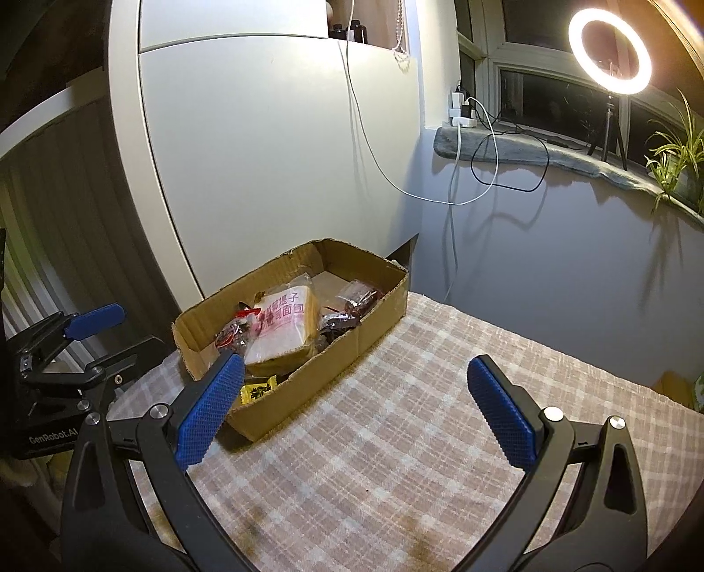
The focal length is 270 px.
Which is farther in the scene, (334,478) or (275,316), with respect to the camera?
(275,316)

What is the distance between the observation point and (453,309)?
13.77 inches

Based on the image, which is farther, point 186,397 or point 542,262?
point 542,262

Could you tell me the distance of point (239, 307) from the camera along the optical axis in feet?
1.12

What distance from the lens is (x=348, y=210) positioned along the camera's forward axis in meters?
0.53

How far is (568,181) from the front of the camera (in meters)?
0.44

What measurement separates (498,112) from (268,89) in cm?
121.2

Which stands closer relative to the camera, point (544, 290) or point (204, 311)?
point (204, 311)

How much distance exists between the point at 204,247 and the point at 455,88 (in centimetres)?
86.7

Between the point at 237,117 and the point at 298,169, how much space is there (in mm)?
136

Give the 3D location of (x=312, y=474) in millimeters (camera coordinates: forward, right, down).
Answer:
(188, -36, 171)

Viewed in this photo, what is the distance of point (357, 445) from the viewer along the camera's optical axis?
214mm

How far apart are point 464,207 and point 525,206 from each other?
0.563ft

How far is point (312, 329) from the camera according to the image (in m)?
0.28

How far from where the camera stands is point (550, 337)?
0.64 m

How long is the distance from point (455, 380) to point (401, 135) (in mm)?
547

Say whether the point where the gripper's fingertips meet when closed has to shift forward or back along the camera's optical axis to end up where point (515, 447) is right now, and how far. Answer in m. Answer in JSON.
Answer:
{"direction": "back", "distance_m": 0.069}

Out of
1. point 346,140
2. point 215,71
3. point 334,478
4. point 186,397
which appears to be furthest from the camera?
point 346,140

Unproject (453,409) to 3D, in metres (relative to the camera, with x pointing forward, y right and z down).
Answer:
(0.233, 0.099, 0.131)

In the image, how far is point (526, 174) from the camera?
1.670ft

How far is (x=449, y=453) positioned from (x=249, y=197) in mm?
395

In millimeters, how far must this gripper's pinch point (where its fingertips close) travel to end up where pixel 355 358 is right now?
167

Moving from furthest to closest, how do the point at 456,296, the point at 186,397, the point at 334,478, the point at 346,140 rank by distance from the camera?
the point at 456,296, the point at 346,140, the point at 334,478, the point at 186,397

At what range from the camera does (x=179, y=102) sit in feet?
0.73

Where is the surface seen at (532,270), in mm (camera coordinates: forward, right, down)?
(607, 473, -20)

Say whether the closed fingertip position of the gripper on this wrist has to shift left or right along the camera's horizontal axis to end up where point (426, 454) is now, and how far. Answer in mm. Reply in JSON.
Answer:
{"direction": "right", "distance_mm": 64}

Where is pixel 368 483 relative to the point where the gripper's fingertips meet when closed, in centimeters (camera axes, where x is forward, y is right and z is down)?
(5.3, 1.1, 13.8)
